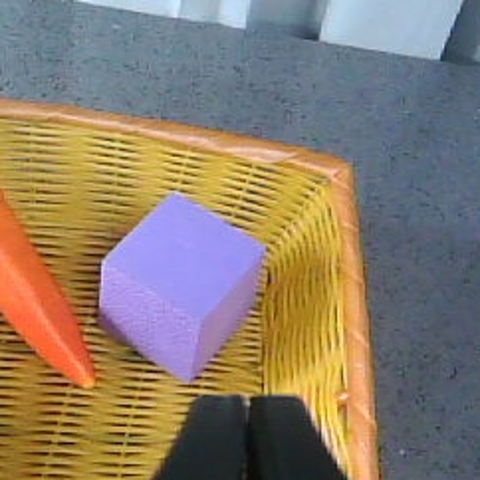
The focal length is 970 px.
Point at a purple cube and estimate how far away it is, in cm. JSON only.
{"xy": [179, 280], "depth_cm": 47.5}
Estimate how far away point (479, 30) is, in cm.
74.0
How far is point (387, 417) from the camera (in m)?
0.534
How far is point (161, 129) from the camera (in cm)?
53.8
